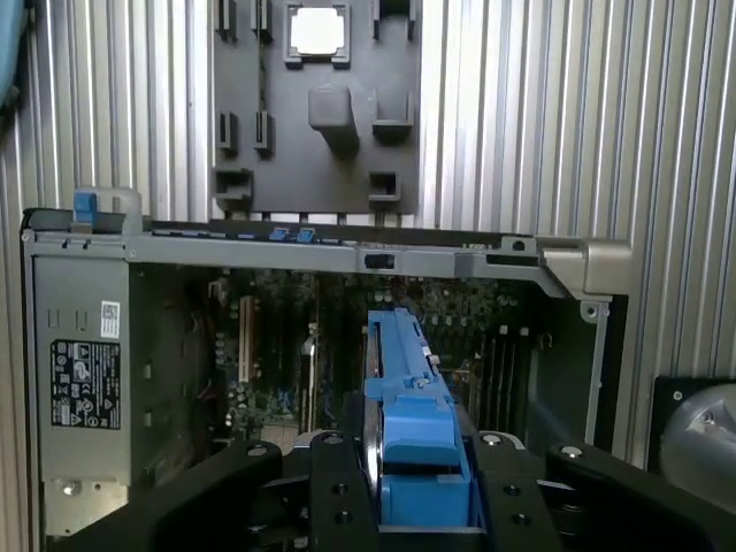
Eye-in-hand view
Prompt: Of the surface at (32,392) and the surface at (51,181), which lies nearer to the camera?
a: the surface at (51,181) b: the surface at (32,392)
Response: b: the surface at (32,392)

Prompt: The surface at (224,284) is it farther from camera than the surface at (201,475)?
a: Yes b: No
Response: a: Yes

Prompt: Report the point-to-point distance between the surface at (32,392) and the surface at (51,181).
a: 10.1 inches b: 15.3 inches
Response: a: 10.1 inches

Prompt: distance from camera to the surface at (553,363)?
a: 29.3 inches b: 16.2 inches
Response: b: 16.2 inches

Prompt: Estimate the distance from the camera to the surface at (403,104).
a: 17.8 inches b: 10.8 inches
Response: a: 17.8 inches

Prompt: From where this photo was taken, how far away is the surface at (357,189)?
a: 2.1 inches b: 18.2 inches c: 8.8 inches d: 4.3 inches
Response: b: 18.2 inches

